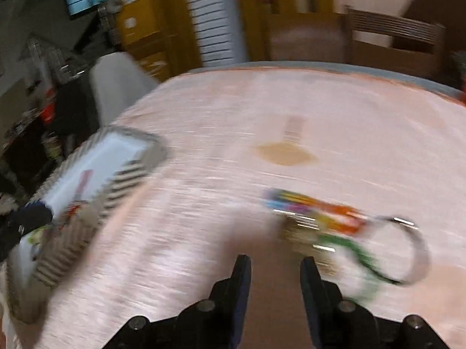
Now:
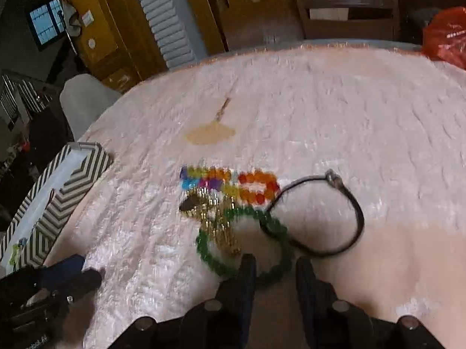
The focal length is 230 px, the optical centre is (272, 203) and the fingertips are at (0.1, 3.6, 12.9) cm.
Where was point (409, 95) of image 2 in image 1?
[454, 148]
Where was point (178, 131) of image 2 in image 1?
[247, 143]
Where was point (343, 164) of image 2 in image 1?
[407, 208]
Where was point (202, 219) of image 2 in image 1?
[296, 242]
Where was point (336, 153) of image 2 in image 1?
[401, 197]
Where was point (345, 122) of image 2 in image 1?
[407, 167]
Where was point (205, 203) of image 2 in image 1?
[301, 229]
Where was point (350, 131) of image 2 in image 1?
[412, 177]
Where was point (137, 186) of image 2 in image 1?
[210, 194]
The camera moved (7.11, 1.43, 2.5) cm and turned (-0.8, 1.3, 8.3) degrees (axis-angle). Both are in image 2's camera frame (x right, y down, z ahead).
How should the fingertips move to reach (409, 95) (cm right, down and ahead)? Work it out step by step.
In image 1: (454, 148)
Lens distortion: too large to triangulate
Estimated depth: about 22.1 cm
Right of the camera: about 16.7 cm
Down from the camera: about -13.3 cm
From the fingertips = (right, down, depth) - fingertips = (16.7, -13.3, 22.1) - (0.1, 3.6, 12.9) = (16.6, -16.9, 9.2) cm
Would the fingertips close on that exact spot? no
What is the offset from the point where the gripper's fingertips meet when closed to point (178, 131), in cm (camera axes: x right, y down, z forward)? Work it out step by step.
In image 1: (247, 143)
Lens distortion: too large to triangulate
Estimated depth: about 26.7 cm
Right of the camera: about -12.2 cm
Down from the camera: about -9.3 cm
From the fingertips = (right, down, depth) - fingertips = (-12.2, -9.3, 26.7) - (0.1, 3.6, 12.9) = (-12.3, -12.9, 13.8) cm
Would the fingertips close on that exact spot? no
